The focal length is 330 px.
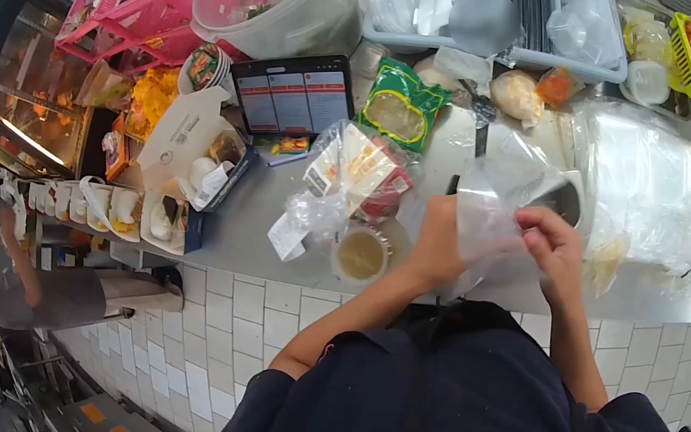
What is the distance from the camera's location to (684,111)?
1.299 feet

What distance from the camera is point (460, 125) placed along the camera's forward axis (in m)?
0.58

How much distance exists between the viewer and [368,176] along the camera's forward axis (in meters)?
0.49

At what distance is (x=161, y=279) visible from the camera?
189.6 centimetres

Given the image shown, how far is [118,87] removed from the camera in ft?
2.65

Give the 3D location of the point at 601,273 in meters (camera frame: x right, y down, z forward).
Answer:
(0.452, 0.109, 0.455)

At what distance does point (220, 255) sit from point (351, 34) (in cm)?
54.2

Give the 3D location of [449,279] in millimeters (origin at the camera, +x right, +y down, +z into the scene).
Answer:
(90, 57, 277)

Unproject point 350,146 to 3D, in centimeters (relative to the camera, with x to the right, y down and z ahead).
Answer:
(0.7, -10.8, 50.5)

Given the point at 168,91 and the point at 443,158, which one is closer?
the point at 443,158

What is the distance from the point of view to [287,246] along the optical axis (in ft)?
1.96

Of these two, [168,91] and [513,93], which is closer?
[513,93]

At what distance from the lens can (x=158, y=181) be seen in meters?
0.67

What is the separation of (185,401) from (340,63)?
7.866 ft

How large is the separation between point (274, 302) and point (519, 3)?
1.61m

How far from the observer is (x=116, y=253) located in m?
1.65

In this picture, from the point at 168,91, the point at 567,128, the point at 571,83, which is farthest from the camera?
the point at 168,91

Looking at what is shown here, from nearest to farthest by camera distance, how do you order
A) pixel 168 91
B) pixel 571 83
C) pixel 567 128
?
1. pixel 571 83
2. pixel 567 128
3. pixel 168 91

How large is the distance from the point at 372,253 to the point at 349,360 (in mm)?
242

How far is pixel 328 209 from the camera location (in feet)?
1.45

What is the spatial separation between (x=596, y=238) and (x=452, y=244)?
0.37 meters

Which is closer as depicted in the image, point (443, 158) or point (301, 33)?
point (301, 33)

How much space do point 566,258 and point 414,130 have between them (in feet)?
1.20
